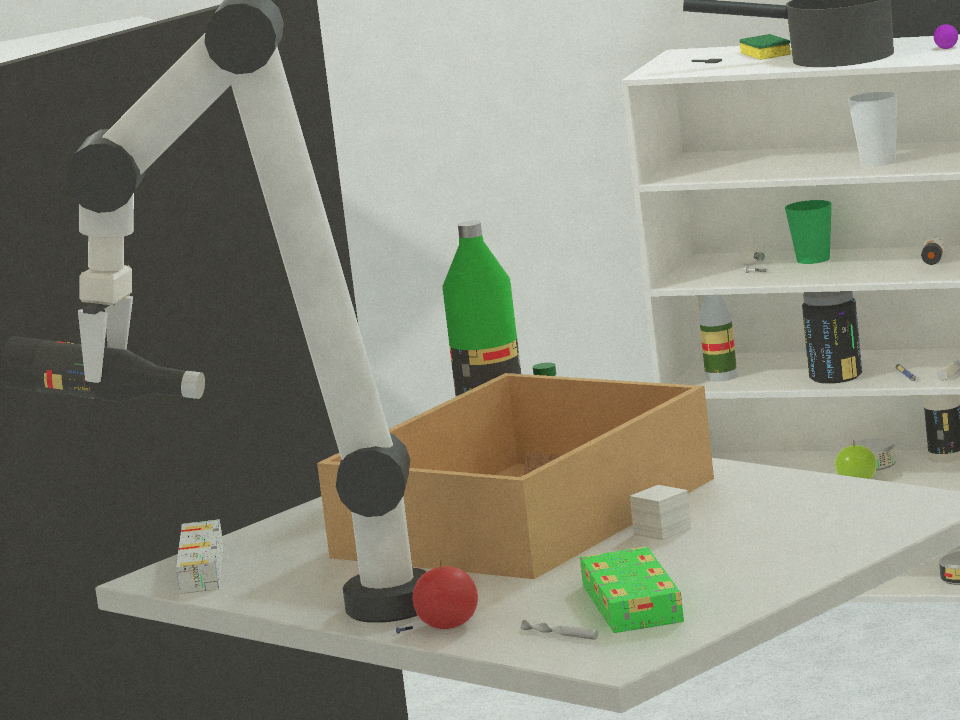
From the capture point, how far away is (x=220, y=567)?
15.021 ft

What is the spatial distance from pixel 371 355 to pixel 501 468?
2.65 m

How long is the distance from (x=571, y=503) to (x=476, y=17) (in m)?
2.87

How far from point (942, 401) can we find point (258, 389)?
5.467 feet

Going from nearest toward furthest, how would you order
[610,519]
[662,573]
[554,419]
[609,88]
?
[662,573] → [610,519] → [554,419] → [609,88]

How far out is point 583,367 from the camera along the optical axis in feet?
24.07

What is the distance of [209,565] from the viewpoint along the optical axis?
14.769ft

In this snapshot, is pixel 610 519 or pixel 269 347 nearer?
pixel 610 519

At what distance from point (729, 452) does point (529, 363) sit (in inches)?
33.83

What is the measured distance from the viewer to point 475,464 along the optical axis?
4799 mm

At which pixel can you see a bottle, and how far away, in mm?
(69, 374), 4287 mm

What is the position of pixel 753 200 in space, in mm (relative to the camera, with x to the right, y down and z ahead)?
(465, -271, 6459)

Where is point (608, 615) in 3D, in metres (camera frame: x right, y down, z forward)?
(0.142, 0.282, 4.200)

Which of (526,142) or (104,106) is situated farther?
(526,142)

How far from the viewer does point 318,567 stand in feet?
14.92

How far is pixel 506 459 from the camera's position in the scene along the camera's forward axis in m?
4.86

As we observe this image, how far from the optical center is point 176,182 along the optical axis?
4945 millimetres

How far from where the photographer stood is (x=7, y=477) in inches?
188.17
